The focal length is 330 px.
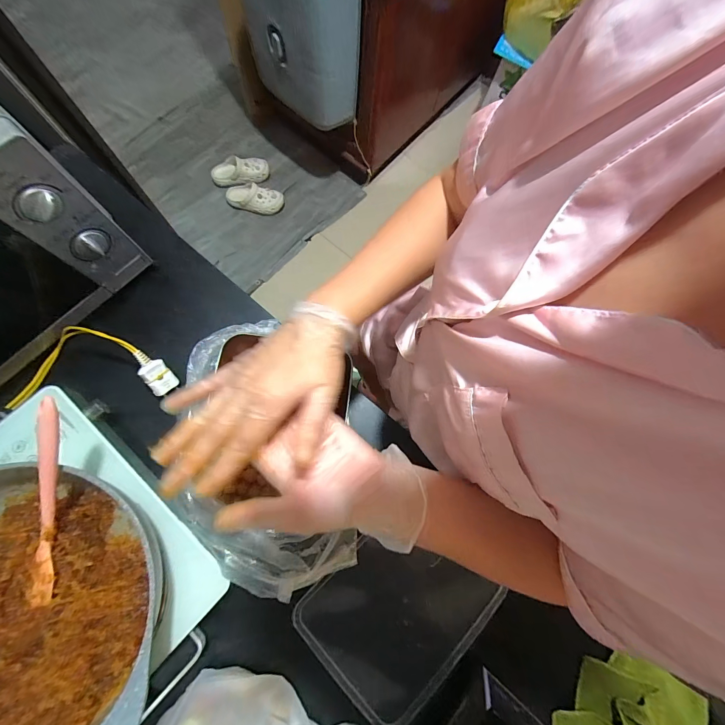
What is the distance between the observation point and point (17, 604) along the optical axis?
0.36 meters

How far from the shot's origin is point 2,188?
1.107 ft

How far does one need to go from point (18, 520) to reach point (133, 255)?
14.25 inches

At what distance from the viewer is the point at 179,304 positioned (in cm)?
55.6

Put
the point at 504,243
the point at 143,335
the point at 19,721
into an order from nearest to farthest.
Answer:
the point at 504,243 → the point at 19,721 → the point at 143,335

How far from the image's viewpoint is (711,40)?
0.446ft

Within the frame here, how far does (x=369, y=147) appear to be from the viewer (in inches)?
56.15

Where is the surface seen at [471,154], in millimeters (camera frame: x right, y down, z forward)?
(94, -178, 286)

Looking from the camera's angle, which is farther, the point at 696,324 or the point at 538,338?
the point at 538,338

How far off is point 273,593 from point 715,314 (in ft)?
1.41

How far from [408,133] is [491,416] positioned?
1700 millimetres

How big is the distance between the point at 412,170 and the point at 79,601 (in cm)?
180.3

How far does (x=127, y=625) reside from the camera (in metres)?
0.35

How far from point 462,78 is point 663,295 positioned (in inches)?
80.71

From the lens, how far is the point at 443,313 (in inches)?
9.81

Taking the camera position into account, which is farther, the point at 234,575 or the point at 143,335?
the point at 143,335

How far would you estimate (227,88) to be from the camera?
161.0 centimetres

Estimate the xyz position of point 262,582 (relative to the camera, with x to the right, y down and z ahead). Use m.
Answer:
(-0.110, 0.241, 0.365)

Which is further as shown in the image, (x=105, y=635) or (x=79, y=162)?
(x=79, y=162)

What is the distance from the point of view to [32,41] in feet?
5.13

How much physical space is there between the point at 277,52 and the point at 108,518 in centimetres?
137.6

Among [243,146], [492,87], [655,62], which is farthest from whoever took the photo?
[243,146]

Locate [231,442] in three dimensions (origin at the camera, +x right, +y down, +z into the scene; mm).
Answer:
(-99, 61, 253)
